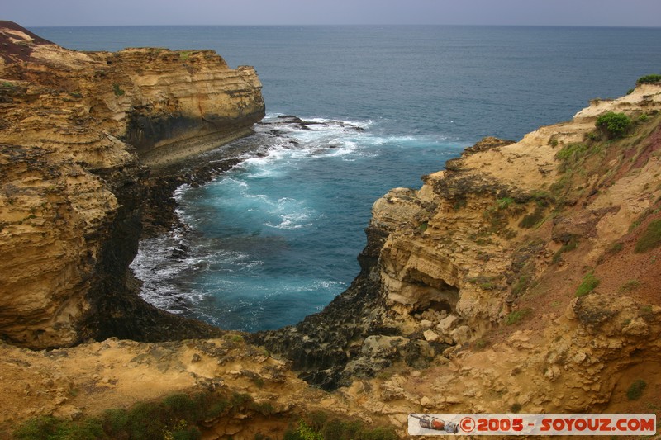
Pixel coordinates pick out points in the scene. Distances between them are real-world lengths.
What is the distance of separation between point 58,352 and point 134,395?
15.5 feet

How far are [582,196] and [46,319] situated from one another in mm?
26991

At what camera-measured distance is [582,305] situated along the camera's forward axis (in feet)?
62.6

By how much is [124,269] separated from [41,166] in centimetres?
948

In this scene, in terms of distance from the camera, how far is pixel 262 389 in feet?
66.9

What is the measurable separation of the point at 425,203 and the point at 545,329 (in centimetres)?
1992

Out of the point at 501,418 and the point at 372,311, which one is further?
the point at 372,311

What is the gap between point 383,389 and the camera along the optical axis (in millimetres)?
20609

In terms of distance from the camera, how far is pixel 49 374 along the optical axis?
1912 centimetres

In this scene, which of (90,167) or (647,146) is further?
(90,167)

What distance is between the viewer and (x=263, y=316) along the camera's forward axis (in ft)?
139

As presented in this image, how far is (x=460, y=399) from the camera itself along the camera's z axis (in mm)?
19219

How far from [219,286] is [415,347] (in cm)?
2364

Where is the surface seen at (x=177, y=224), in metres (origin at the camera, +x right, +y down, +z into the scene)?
(-15.21, 0.41, 56.59)

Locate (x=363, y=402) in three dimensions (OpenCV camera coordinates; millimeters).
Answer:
(1153, 6450, 20141)

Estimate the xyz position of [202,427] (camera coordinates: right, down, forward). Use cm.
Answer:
(-424, 689, 1894)

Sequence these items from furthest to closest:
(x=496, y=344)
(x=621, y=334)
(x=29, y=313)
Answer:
(x=29, y=313) > (x=496, y=344) > (x=621, y=334)

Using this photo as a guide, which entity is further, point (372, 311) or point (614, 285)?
point (372, 311)

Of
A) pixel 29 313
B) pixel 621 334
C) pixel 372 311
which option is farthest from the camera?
pixel 372 311

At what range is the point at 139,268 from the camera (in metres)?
47.5

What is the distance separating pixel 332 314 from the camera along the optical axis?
1501 inches

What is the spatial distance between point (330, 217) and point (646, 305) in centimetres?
4389

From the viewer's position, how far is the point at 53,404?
17625 millimetres
